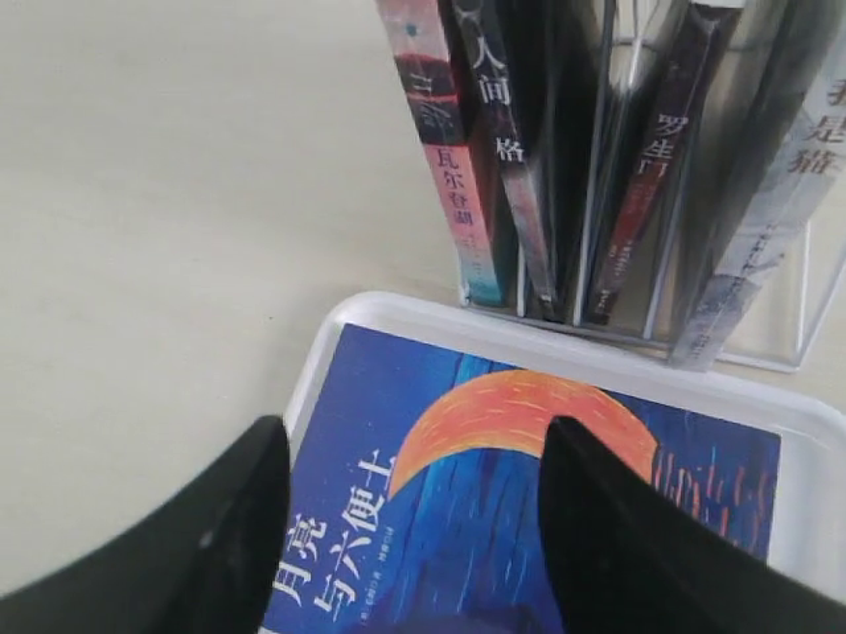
### Which side edge of the image does the red-and-teal-spined book at pixel column 450, row 159 fail to be nearer to than the grey-white-spined book at pixel column 780, row 185, right or left?
Right.

### If a push sent the grey-white-spined book at pixel column 780, row 185 sliding toward the red-and-teal-spined book at pixel column 450, row 159, which direction would it head from the camera's viewpoint, right or left?
Left.

